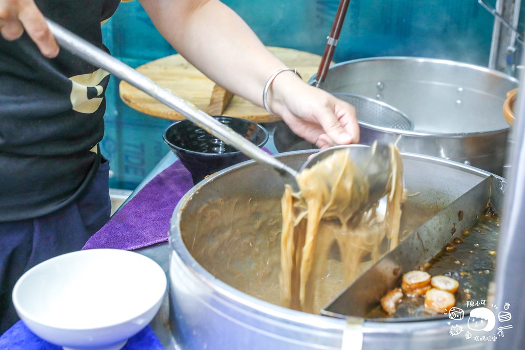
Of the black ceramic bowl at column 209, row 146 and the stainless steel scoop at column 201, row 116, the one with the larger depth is the black ceramic bowl.
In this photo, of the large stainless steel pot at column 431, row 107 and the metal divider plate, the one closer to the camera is the metal divider plate.
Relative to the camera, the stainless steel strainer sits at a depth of 1.66 m.
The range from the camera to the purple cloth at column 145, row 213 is 1.40 m.
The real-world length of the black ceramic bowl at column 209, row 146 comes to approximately 0.18 m.
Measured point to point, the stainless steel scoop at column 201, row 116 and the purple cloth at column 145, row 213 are 0.34 m apart.
